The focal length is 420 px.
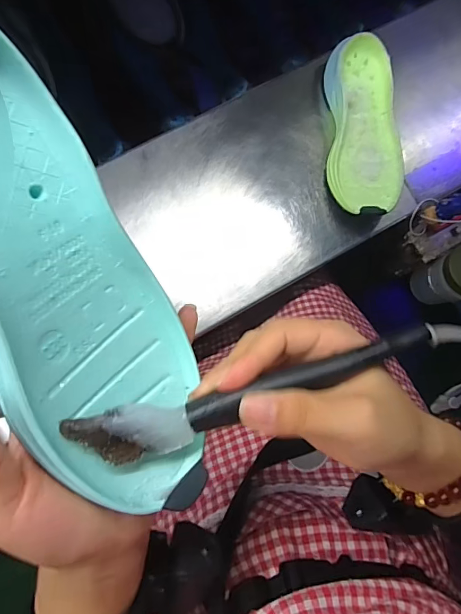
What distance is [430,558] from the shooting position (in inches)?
13.54

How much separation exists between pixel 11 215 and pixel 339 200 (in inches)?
15.41

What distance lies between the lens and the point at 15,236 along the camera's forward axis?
16.9cm

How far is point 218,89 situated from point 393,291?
0.564 metres

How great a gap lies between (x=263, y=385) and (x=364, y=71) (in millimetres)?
485

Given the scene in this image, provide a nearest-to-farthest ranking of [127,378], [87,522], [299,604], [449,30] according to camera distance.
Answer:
[87,522] < [127,378] < [299,604] < [449,30]

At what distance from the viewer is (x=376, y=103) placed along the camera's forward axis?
51.1 cm

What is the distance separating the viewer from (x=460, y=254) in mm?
585

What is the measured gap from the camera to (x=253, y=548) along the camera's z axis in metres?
0.331

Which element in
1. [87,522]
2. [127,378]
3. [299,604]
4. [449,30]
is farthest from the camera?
[449,30]

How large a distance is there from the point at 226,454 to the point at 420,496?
0.666 feet

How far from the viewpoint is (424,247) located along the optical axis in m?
0.571

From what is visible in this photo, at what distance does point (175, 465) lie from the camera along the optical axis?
213 mm

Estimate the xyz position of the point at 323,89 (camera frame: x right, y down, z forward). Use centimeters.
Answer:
(11.9, -28.0, 52.8)

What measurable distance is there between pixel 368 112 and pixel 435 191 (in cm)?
13.1

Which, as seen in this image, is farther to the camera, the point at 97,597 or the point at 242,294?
the point at 242,294

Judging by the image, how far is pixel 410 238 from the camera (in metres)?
0.581

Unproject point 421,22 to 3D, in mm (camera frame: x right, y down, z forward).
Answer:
(258, -384, 548)

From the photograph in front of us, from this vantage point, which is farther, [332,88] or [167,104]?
[167,104]

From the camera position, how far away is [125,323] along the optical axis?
210 millimetres

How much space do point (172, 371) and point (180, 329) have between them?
0.023 meters

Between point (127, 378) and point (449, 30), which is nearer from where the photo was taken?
point (127, 378)

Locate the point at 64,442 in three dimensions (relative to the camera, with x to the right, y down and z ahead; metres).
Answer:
(-0.071, 0.058, 0.183)
